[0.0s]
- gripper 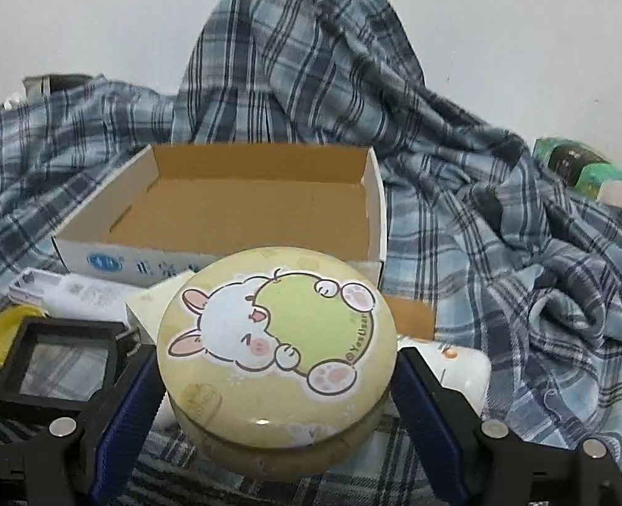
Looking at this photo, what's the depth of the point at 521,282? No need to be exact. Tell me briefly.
That's 0.22 m.

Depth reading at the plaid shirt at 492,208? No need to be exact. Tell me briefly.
That's 0.30 m.

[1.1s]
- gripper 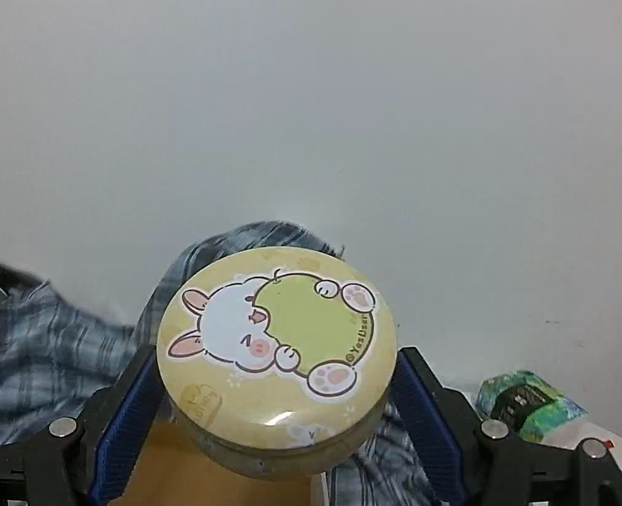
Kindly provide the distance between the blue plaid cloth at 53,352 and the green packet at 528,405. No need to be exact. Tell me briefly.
About 0.59 m apart.

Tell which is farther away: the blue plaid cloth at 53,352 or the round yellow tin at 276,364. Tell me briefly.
Probably the blue plaid cloth.

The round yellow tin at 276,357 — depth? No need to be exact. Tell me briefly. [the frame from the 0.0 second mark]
Its depth is about 0.09 m.

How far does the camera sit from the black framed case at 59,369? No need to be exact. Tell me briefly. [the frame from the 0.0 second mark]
Estimated at 0.19 m.

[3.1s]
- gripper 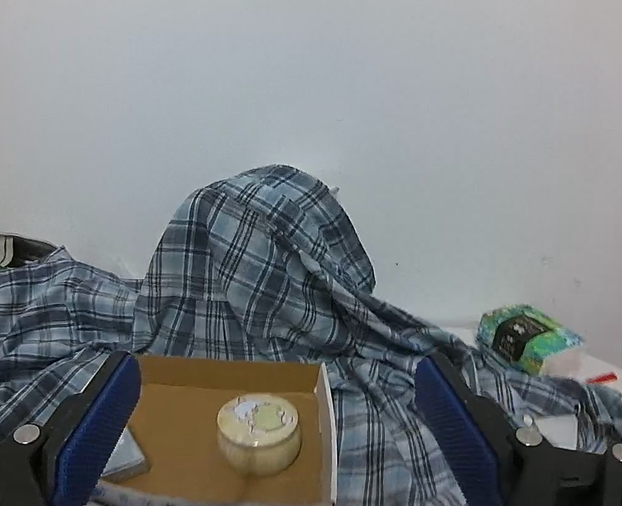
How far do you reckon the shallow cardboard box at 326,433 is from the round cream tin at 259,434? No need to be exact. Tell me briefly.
About 0.06 m, straight-line.

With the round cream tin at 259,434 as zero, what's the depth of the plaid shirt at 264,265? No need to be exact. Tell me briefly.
Roughly 0.12 m.

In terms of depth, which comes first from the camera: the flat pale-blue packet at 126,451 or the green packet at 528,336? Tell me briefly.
Pretty sure it's the flat pale-blue packet.

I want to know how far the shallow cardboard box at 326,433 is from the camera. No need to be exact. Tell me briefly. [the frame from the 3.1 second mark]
Close to 0.31 m.

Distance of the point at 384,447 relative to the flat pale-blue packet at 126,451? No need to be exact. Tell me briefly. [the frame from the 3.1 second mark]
The distance is about 0.23 m.

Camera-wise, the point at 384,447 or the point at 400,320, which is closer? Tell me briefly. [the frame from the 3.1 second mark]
Closer: the point at 384,447

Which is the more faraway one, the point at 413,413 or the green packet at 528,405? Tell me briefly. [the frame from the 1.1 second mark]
The green packet at 528,405 is further away.

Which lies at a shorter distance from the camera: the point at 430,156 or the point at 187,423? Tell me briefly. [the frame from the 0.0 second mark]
Closer: the point at 187,423

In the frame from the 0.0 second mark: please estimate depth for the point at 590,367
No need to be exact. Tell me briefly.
Looks like 0.18 m.

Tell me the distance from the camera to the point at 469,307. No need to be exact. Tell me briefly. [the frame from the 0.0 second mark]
The camera is 0.23 m from the point at 469,307.

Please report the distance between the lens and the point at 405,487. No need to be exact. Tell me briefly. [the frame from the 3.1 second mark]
Around 0.26 m.

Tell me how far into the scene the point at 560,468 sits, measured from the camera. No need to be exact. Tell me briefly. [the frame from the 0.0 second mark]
I'd estimate 0.06 m.

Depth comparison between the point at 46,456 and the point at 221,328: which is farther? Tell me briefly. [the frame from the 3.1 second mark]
The point at 221,328.

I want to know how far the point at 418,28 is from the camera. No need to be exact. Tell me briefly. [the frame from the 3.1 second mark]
About 0.44 m from the camera.

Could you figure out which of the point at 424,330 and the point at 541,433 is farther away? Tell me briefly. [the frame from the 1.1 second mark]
The point at 424,330 is further.

